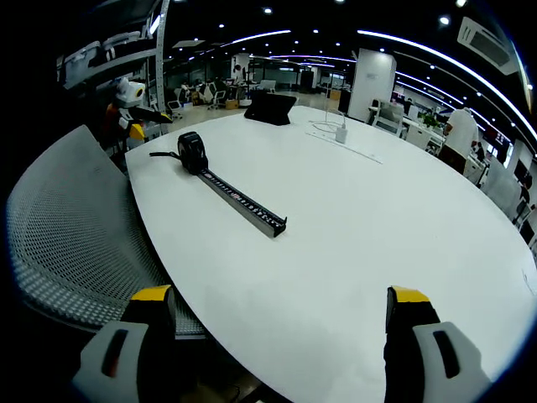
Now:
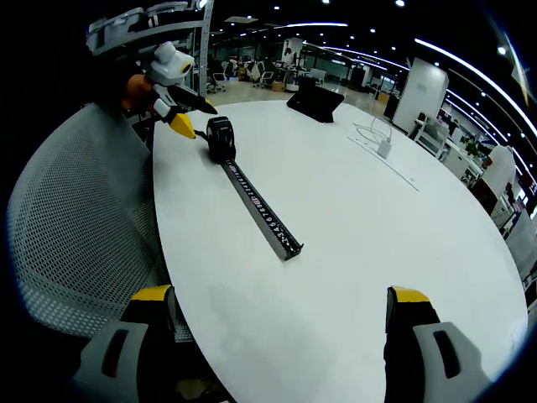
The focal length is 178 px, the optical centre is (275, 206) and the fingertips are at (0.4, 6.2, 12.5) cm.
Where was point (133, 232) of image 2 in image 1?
[127, 243]
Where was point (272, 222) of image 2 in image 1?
[254, 209]
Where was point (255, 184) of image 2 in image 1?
[231, 183]
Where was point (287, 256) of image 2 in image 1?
[275, 232]
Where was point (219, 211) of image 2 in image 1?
[204, 212]
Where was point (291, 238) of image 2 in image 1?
[274, 216]
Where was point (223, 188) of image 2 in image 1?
[203, 194]
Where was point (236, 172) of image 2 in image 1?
[212, 178]
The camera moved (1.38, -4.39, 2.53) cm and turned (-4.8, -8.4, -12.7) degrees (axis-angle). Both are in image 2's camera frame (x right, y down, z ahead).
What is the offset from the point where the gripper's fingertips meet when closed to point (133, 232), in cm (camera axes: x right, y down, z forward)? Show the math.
Same point in image 1: (127, 243)
Lens distortion: too large to triangulate
Estimated depth ≈ 19.1 cm
Right of the camera ≈ -20.0 cm
Down from the camera ≈ 3.8 cm
From the fingertips = (right, down, depth) − fingertips = (-20.0, 3.8, 19.1) − (0.4, 6.2, 12.5) = (-20.4, -2.4, 6.6) cm
Would closing now pinch that exact spot? no
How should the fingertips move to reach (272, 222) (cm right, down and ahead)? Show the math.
Same point in image 1: (254, 209)
Lens distortion: small
With the camera's turn undone = (254, 209) rotated by (4.8, 8.4, 12.7) degrees = (281, 192)
Shift in y = 192 − 222 = -30 px
Pixels from centre = 192 − 206 = -14 px
Depth = (focal length × move down − pixels from centre × move ahead) / shift = (178 × (-4.39) − (-14) × 2.53) / (-30) = (-781.42 − (-35.42)) / (-30) = -746 / (-30) = 24.9 cm
Right of the camera ≈ -0.4 cm
Down from the camera ≈ 2.4 cm
From the fingertips = (right, down, depth) − fingertips = (-0.4, 2.4, 24.9) − (0.4, 6.2, 12.5) = (-0.8, -3.8, 12.4) cm
Would closing now pinch that exact spot? no
